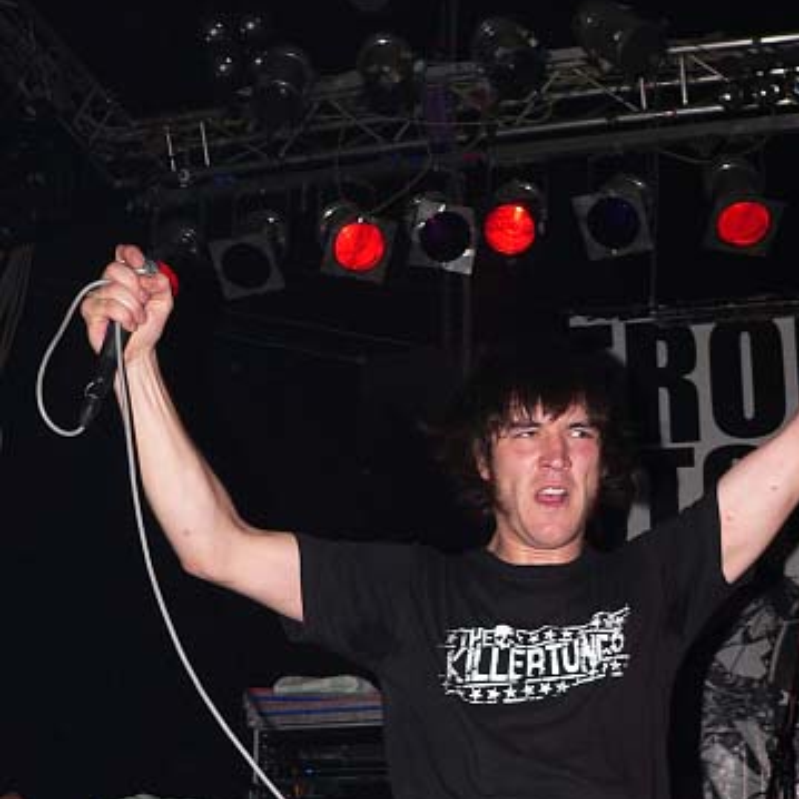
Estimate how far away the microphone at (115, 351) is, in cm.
170.0
